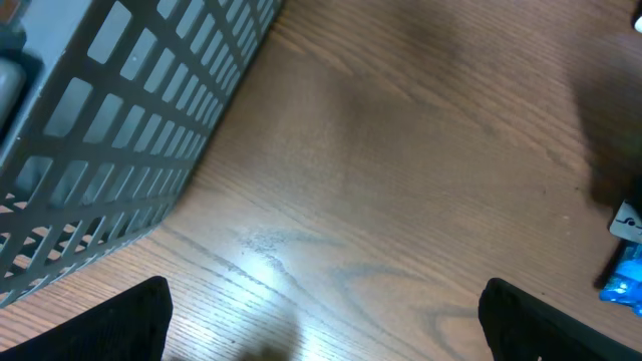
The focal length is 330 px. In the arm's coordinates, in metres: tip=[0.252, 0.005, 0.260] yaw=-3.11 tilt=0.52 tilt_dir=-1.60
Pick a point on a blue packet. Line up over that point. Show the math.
Blue packet: at (620, 292)
Going straight down, the gripper lands at: (314, 225)
Error right in the image ≈ 0.338 m
Error up in the image ≈ -0.071 m
Image right, in the arm's axes = (cos(yaw), sin(yaw)) = (cos(-3.11), sin(-3.11)) = (-1.000, -0.032)
Image up, in the arm's axes = (-sin(yaw), cos(yaw)) = (0.032, -1.000)
Move = error right * image right + error up * image up = 0.338 * (-1.000, -0.032) + (-0.071) * (0.032, -1.000) = (-0.340, 0.060) m
New position = tip + move = (0.252, 0.005) + (-0.340, 0.060) = (-0.088, 0.065) m
Length of the move = sqrt((-0.340)^2 + 0.060^2) = 0.345 m
Lined up before the move (within 0.02 m)? 0.345 >= 0.02, so no
